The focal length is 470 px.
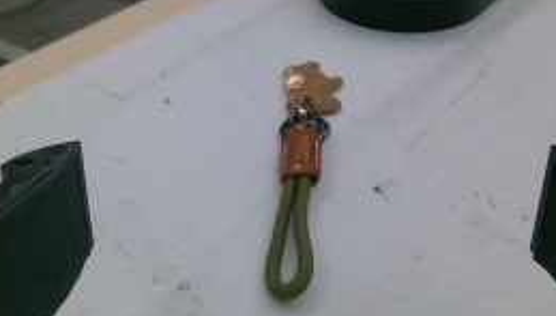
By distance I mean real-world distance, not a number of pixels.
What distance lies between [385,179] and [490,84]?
0.393 ft

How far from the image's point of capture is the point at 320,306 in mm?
212

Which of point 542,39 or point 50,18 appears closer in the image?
point 542,39

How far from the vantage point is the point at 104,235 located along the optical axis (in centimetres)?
24.2

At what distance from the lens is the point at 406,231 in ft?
0.78

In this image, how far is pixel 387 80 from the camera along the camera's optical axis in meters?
0.33

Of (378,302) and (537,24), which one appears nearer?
(378,302)

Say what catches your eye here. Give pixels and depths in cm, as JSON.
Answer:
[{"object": "keychain", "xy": [297, 190], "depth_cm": 24.6}]

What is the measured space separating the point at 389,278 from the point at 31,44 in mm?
1743

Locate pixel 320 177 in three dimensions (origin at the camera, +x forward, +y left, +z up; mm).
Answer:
(266, -24, -11)

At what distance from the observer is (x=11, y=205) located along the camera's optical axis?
6.5 centimetres

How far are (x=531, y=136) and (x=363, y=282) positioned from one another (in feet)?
0.48

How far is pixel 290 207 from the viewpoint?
9.54 inches

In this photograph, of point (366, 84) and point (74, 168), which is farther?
point (366, 84)

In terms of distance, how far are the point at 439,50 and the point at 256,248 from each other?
217 mm

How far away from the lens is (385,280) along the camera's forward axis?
220 millimetres

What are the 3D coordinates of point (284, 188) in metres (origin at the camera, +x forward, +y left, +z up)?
(0.248, -0.003, -0.016)

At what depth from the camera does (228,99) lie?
0.32m
